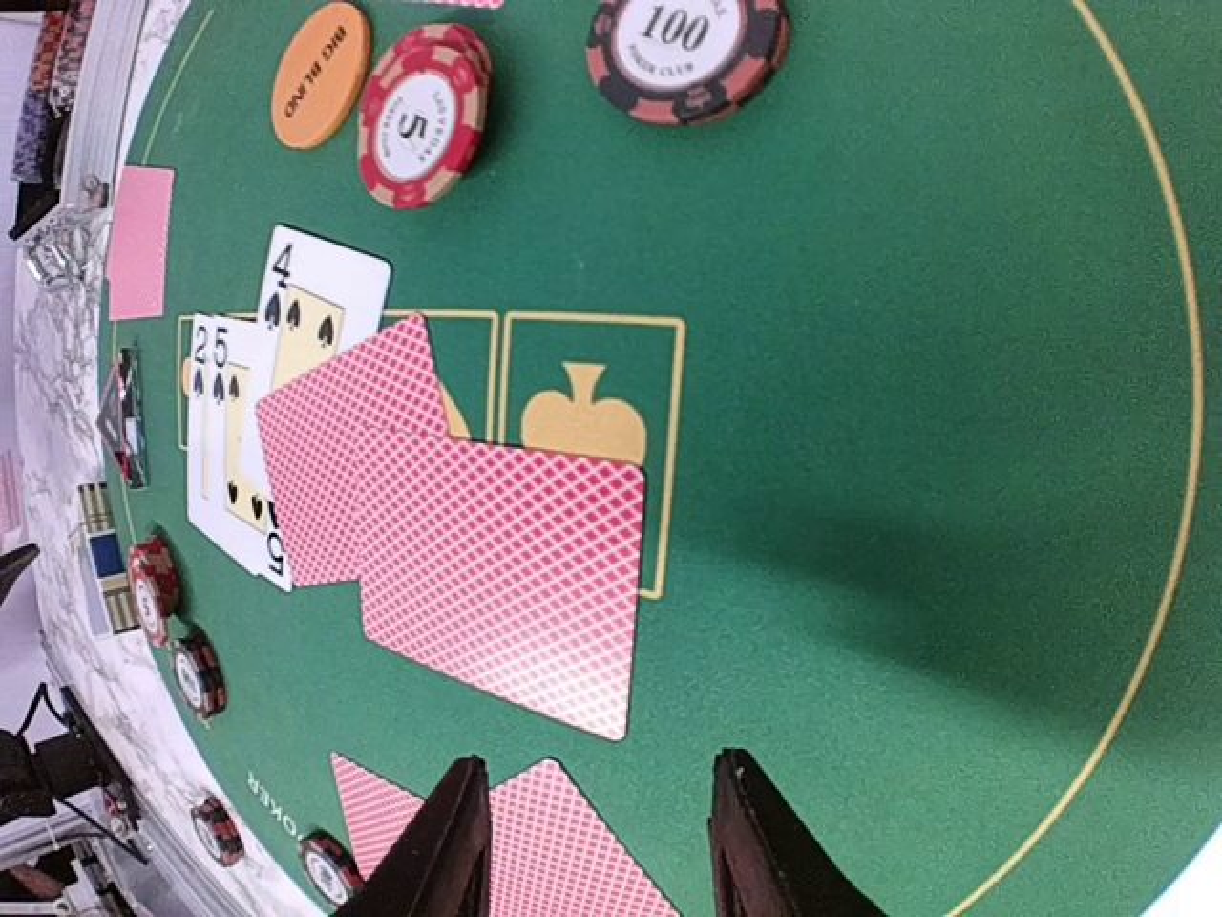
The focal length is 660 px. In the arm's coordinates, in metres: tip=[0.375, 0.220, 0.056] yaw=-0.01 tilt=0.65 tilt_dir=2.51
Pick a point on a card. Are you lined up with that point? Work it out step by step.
Card: at (503, 549)
Where the gripper would land, going straight down: (703, 690)
Gap right in the image ~ -0.050 m
Gap up in the image ~ 0.024 m
Image right, in the arm's axes = (cos(yaw), sin(yaw)) = (cos(-0.01), sin(-0.01)) = (1.000, -0.010)
Image up, in the arm's axes = (-sin(yaw), cos(yaw)) = (0.010, 1.000)
Move = gap right * image right + gap up * image up = -0.050 * (1.000, -0.010) + 0.024 * (0.010, 1.000) = (-0.050, 0.025) m
New position = tip + move = (0.375, 0.220) + (-0.050, 0.025) = (0.325, 0.245) m
Distance to move = sqrt((-0.050)**2 + 0.025**2) = 0.056 m
Lined up (within 0.02 m)? 0.056 >= 0.02, so no
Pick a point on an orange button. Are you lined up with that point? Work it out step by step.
Orange button: at (325, 65)
Where the gripper would land, going straight down: (703, 690)
Gap right in the image ~ -0.115 m
Gap up in the image ~ 0.163 m
Image right, in the arm's axes = (cos(yaw), sin(yaw)) = (cos(-0.01), sin(-0.01)) = (1.000, -0.010)
Image up, in the arm's axes = (-sin(yaw), cos(yaw)) = (0.010, 1.000)
Move = gap right * image right + gap up * image up = -0.115 * (1.000, -0.010) + 0.163 * (0.010, 1.000) = (-0.113, 0.164) m
New position = tip + move = (0.375, 0.220) + (-0.113, 0.164) = (0.262, 0.384) m
Distance to move = sqrt((-0.113)**2 + 0.164**2) = 0.199 m
Lined up (within 0.02 m)? 0.199 >= 0.02, so no
